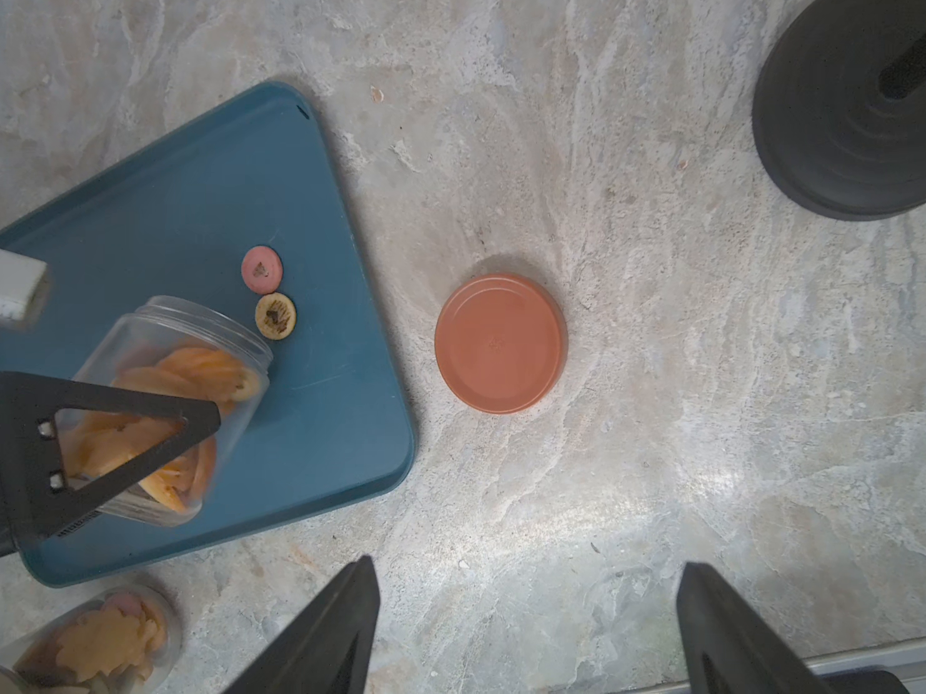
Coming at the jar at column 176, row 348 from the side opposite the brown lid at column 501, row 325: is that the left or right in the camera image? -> left
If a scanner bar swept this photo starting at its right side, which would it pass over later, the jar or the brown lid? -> the jar
